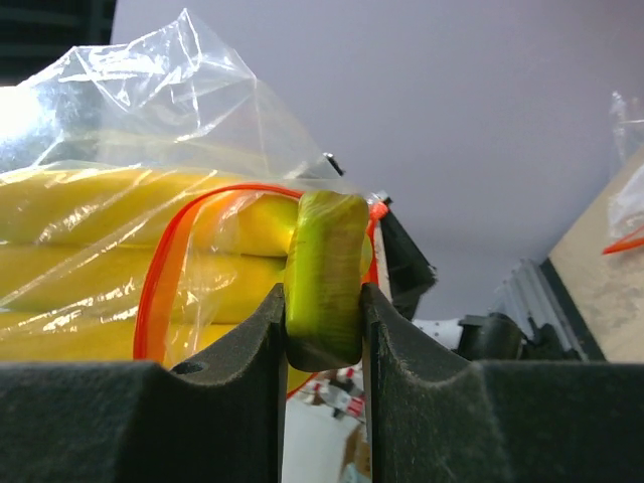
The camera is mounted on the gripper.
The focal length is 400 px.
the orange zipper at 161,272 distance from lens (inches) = 6.4
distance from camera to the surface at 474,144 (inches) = 27.7
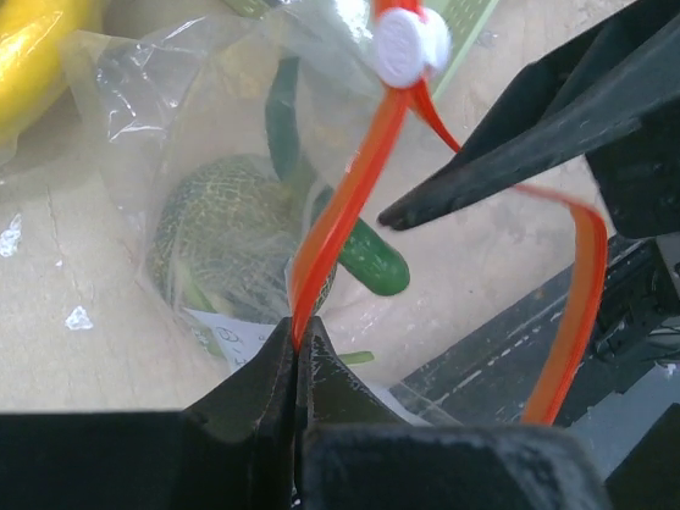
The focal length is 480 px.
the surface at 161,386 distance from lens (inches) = 13.9
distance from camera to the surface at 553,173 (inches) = 19.0
